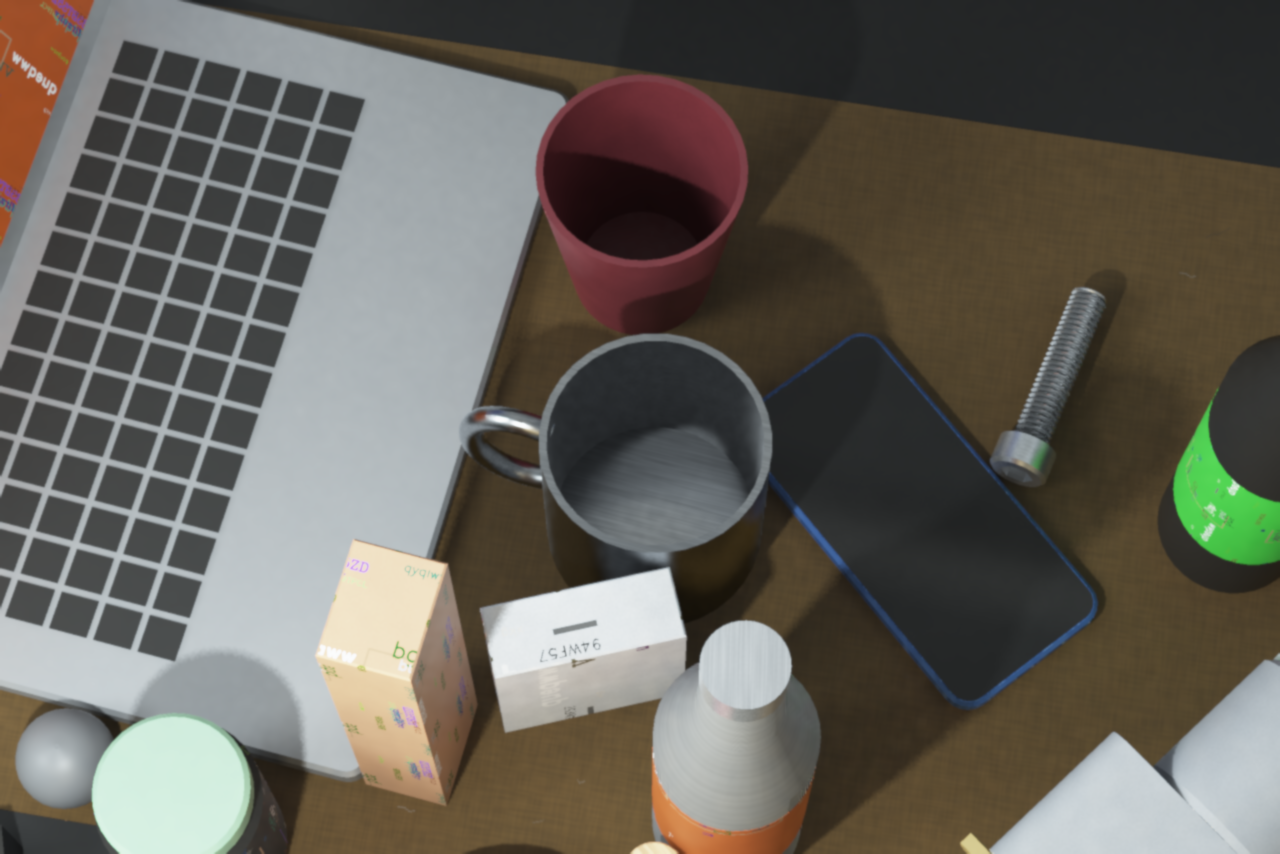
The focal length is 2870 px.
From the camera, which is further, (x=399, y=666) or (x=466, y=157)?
(x=466, y=157)

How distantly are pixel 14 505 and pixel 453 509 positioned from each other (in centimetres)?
18.1

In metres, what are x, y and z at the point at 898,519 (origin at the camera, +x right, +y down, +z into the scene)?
(0.107, 0.038, 1.192)

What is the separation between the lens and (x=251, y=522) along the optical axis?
1188 mm

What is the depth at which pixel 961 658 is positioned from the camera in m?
1.17

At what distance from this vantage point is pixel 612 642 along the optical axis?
43.11 inches

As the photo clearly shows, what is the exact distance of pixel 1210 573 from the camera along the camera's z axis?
1.17 metres

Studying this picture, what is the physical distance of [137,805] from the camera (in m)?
1.05

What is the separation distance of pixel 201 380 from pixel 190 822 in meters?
0.23

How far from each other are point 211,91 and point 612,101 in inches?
7.79

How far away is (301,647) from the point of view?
46.05 inches

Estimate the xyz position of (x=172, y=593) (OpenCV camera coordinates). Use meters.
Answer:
(-0.191, 0.068, 1.177)

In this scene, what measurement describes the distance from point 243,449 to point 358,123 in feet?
0.52

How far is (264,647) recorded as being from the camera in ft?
3.84

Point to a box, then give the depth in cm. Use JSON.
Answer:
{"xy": [399, 670], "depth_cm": 98.0}

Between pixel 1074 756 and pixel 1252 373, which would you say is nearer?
pixel 1252 373

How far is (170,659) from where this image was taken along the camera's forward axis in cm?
116.7

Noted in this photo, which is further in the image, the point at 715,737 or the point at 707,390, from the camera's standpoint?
the point at 707,390
